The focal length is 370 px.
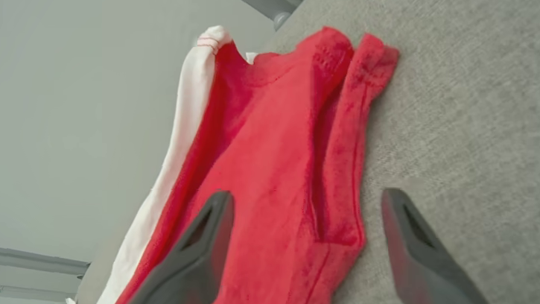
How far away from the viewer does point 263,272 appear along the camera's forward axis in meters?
0.144

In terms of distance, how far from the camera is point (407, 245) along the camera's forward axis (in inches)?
3.25

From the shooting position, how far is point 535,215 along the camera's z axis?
0.312 ft

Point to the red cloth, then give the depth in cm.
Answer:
(278,201), 15.2 cm

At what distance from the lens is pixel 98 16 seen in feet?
1.910

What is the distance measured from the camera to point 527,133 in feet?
0.342

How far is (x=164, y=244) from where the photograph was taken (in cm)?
22.0

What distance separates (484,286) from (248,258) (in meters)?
0.088

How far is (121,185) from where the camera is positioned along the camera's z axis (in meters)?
0.901

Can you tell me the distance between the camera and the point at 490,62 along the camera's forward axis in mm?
122

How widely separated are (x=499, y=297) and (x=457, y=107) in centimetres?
6.4

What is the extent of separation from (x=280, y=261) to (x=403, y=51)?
0.339 ft

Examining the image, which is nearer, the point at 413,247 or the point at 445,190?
the point at 413,247

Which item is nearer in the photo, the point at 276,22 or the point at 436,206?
the point at 436,206

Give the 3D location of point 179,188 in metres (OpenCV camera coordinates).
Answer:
(-0.055, 0.022, 0.225)

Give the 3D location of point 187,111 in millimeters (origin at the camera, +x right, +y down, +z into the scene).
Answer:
(-51, -25, 232)

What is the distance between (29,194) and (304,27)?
888mm

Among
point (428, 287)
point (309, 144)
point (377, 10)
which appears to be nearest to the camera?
point (428, 287)
